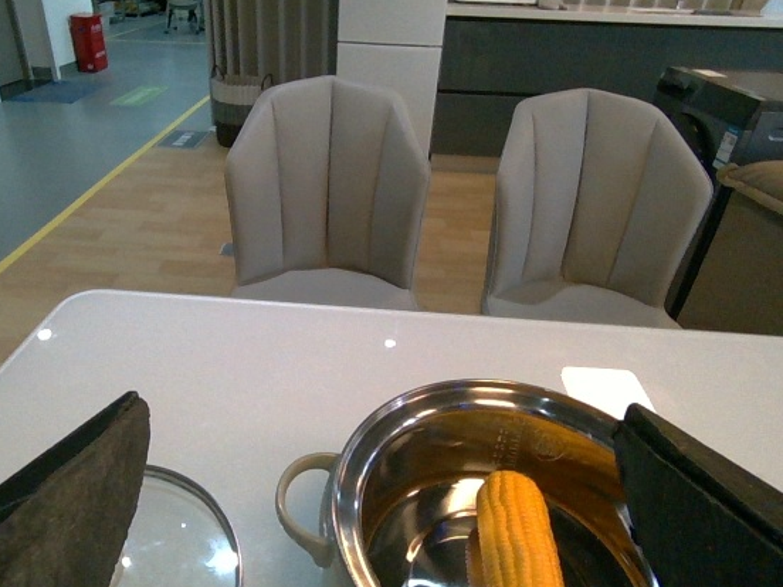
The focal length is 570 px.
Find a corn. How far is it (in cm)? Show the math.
Location: (522, 546)
Edge pixels: (481, 559), (556, 545)
Size in pixels = √((556 − 481)² + (559 − 545)²) = 76 px
Actual size ≈ 4.6 cm
Depth = focal length × actual size / size in pixels = 570 × 4.6 / 76 = 34.5 cm
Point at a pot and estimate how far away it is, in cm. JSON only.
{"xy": [352, 467], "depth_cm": 37.6}
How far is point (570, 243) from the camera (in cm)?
138.9
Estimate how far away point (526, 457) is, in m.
0.44
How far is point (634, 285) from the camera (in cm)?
134.9
